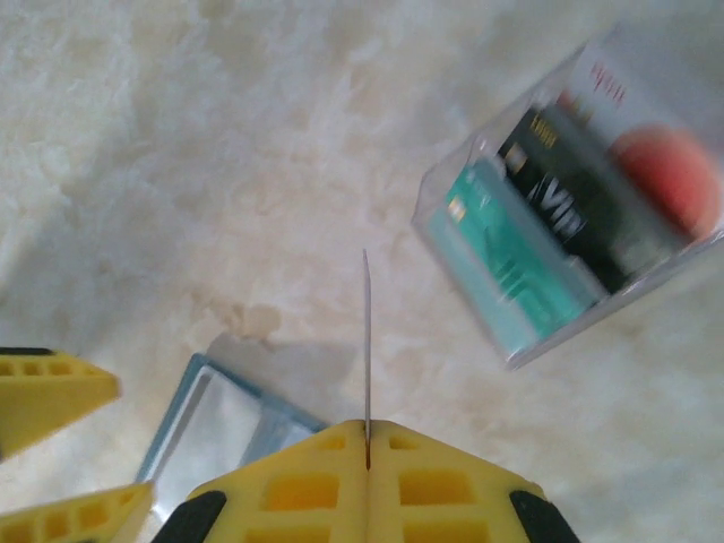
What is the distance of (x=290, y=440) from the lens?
26.5cm

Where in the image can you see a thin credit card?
(365, 339)

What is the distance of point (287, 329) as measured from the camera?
28.7cm

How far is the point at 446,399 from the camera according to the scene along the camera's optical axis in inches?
9.70

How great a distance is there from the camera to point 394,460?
7.3 cm

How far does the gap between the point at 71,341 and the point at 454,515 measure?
0.372 meters

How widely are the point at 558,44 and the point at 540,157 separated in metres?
0.111

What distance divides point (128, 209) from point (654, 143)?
352 mm

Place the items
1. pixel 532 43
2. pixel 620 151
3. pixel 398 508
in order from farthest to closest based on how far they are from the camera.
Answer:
1. pixel 532 43
2. pixel 620 151
3. pixel 398 508

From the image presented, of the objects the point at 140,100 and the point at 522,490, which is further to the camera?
the point at 140,100

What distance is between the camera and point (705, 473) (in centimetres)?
20.3

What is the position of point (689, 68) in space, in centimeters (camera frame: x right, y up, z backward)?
(17.9, 11.4, -24.1)

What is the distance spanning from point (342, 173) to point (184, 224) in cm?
12.8

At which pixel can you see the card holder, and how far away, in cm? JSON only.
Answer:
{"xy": [215, 436], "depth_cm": 27.7}

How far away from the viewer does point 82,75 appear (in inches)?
16.08

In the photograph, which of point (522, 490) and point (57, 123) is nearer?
point (522, 490)

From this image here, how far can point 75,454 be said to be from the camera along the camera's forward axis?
0.320 m

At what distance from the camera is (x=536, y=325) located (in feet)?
0.689

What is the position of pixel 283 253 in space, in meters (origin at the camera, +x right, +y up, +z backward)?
(-0.053, 0.015, -0.300)
